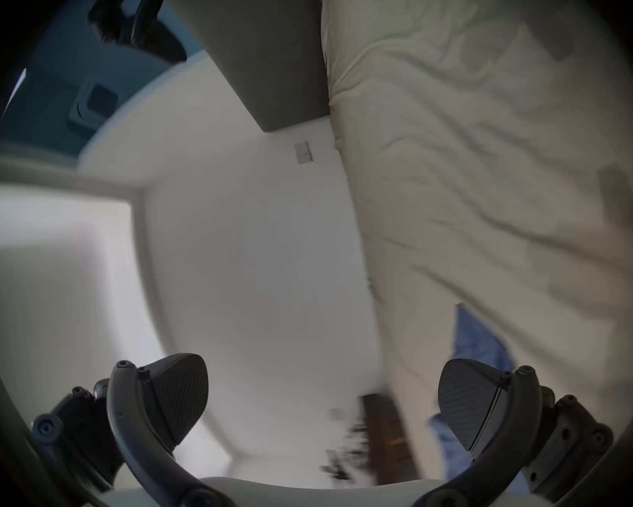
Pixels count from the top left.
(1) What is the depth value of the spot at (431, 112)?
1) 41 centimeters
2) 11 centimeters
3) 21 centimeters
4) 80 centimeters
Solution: 3
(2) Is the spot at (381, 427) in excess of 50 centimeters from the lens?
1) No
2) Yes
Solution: 2
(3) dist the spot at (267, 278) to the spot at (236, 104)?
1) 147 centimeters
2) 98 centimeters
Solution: 1
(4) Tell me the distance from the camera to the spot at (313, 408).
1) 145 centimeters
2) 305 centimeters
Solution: 1
